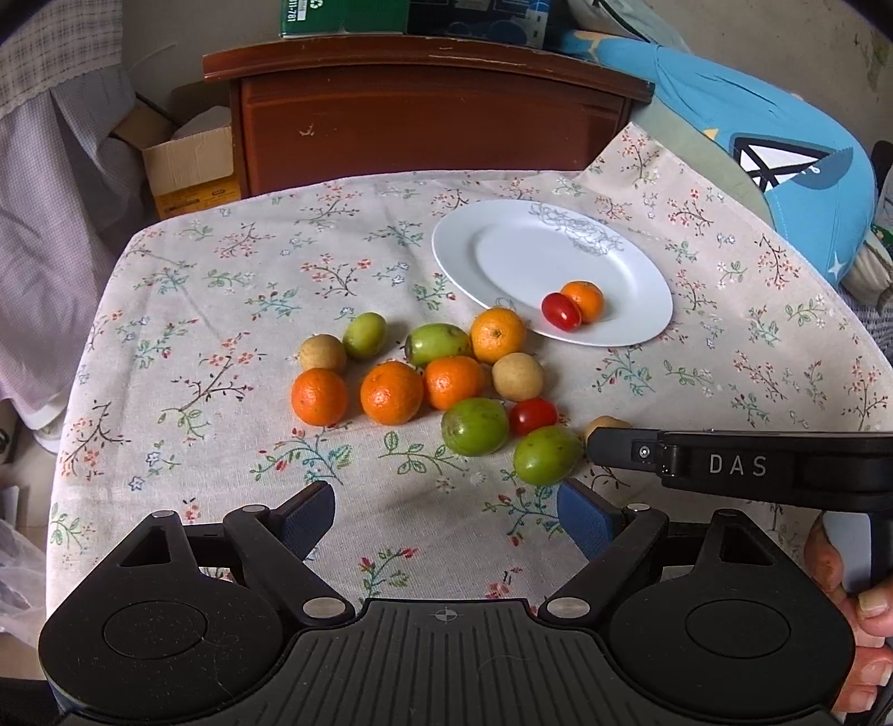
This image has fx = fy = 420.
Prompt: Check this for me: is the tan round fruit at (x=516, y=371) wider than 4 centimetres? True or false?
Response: false

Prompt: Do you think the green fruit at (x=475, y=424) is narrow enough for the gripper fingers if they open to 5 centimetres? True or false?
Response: true

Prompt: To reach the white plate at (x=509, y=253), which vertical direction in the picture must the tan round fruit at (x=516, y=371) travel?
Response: up

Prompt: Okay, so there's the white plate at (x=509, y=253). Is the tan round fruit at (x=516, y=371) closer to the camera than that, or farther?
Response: closer

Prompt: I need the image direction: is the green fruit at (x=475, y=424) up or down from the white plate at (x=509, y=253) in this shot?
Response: down

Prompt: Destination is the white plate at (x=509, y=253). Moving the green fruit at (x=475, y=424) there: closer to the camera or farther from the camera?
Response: farther

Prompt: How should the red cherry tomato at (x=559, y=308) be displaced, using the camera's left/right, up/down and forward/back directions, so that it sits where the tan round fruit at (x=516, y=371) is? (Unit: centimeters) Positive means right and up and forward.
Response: [-3.3, -4.1, -3.1]

